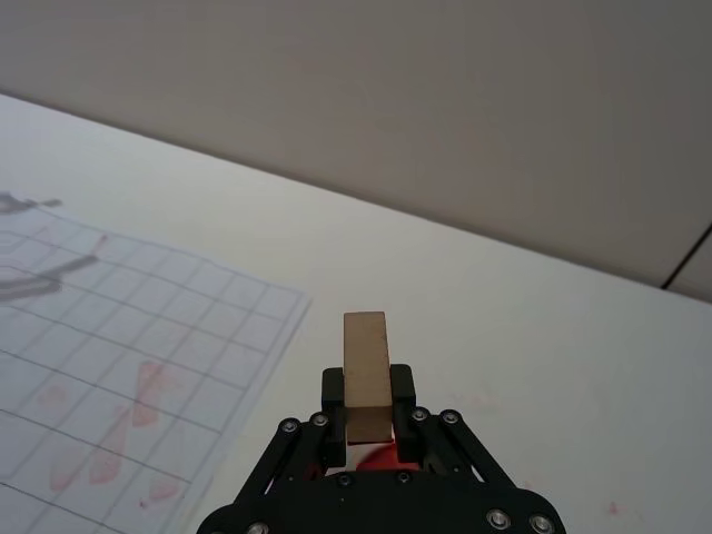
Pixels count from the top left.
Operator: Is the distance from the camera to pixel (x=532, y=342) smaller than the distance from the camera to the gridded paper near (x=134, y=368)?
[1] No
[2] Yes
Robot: 1
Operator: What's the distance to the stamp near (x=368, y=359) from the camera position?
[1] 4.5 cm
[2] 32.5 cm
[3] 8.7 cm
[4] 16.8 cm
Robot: 4
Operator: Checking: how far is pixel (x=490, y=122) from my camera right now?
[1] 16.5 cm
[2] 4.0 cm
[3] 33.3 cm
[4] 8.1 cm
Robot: 3
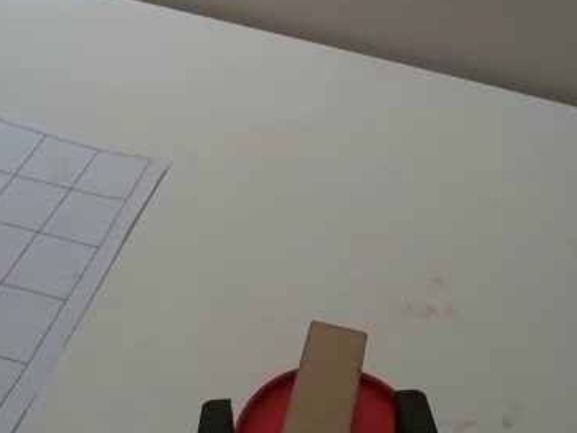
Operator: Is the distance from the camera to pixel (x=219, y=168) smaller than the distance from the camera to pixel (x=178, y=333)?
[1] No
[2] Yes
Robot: 1
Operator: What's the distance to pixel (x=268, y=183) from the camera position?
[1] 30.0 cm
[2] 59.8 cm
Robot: 1
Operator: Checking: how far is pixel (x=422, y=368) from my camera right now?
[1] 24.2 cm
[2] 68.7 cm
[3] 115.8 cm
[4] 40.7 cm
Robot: 1
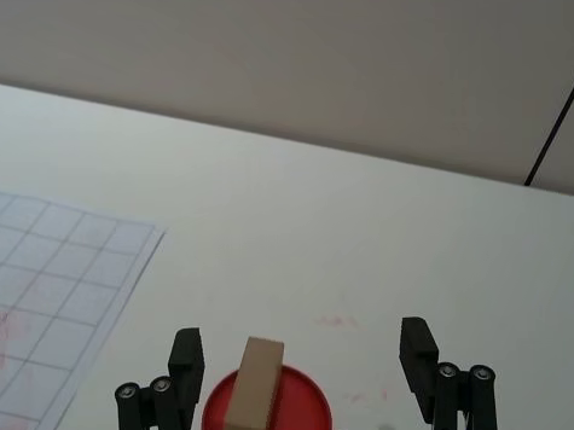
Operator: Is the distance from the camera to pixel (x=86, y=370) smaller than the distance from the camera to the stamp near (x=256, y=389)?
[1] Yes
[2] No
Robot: 2
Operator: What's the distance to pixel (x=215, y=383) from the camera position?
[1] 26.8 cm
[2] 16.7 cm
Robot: 1
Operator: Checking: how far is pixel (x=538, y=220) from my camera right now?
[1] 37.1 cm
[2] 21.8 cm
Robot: 1
